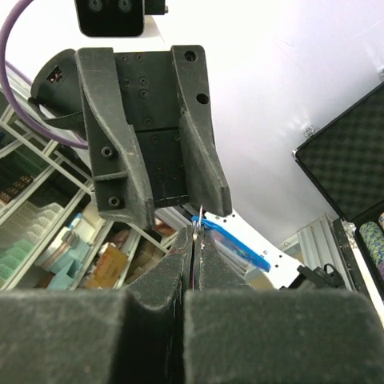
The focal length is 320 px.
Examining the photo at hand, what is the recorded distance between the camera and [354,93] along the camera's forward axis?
0.632 meters

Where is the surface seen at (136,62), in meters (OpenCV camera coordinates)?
(-0.034, -0.080, 0.197)

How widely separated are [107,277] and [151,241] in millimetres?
548

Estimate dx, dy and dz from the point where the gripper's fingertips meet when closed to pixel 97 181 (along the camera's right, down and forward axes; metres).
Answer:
(-0.058, -0.027, 0.038)

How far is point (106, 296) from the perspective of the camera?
0.035m

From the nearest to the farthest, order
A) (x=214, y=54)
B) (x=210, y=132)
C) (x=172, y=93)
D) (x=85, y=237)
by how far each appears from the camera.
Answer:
1. (x=210, y=132)
2. (x=172, y=93)
3. (x=214, y=54)
4. (x=85, y=237)

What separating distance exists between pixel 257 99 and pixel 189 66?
0.516m

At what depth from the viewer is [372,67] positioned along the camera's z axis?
1.972ft

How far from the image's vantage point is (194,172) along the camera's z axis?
0.180m

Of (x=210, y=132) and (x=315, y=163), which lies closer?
(x=210, y=132)

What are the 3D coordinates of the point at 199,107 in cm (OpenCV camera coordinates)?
(0.5, -4.8, 18.1)

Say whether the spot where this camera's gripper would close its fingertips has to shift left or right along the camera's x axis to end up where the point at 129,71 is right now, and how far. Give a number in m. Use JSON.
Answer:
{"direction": "left", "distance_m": 0.041}

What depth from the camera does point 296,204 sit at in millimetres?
805

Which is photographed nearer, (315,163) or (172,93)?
(172,93)

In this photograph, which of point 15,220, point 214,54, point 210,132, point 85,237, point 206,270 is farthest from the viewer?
point 85,237

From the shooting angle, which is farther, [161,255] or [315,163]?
[161,255]

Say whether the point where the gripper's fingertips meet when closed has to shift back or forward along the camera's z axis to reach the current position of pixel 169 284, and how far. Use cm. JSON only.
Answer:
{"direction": "back", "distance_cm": 6.7}

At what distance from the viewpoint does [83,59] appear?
0.588 feet

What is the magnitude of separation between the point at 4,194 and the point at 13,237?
0.327 meters

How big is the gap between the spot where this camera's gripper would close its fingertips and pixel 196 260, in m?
0.046

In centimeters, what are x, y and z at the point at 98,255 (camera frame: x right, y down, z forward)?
(-71.0, 48.6, 243.9)

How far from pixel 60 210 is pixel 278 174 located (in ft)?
6.955

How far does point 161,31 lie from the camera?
2.061 feet

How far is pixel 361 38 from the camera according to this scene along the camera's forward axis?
1.897 feet

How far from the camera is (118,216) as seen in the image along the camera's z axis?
0.567 ft

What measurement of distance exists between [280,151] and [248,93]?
0.157 metres

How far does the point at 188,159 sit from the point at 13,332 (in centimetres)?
16.3
